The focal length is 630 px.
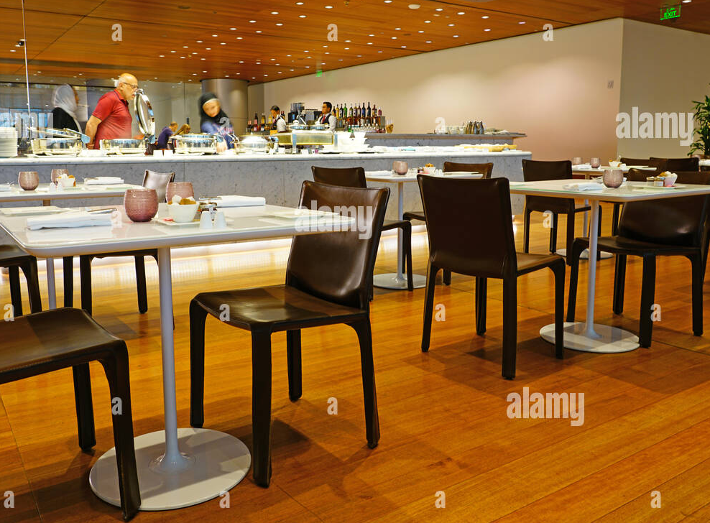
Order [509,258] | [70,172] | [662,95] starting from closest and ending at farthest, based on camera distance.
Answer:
[509,258] → [70,172] → [662,95]

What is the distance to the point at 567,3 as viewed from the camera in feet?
30.8

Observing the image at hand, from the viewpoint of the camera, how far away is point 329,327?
355cm

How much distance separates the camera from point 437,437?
7.33 ft

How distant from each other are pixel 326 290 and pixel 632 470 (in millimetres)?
1118

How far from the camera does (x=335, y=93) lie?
649 inches

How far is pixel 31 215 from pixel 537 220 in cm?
705

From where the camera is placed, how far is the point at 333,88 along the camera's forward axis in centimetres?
1650

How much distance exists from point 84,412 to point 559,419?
5.56 ft

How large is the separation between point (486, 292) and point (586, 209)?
216cm

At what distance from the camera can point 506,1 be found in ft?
29.8

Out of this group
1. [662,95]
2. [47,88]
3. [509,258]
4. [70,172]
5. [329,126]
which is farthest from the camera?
[47,88]

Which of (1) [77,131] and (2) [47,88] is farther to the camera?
(2) [47,88]

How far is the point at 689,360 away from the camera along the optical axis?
9.86ft

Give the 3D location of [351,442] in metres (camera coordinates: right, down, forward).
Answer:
(-0.01, 0.62, 2.19)

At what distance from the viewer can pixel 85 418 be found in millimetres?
2088

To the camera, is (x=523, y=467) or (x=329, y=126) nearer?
(x=523, y=467)

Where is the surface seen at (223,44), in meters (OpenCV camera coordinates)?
(-2.47, -4.08, 11.81)

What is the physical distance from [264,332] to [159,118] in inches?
667

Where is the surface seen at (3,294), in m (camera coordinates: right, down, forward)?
(-2.38, 0.22, 4.21)

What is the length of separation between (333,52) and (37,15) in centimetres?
622

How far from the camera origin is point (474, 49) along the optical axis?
1276 cm

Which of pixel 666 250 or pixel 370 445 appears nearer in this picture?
pixel 370 445
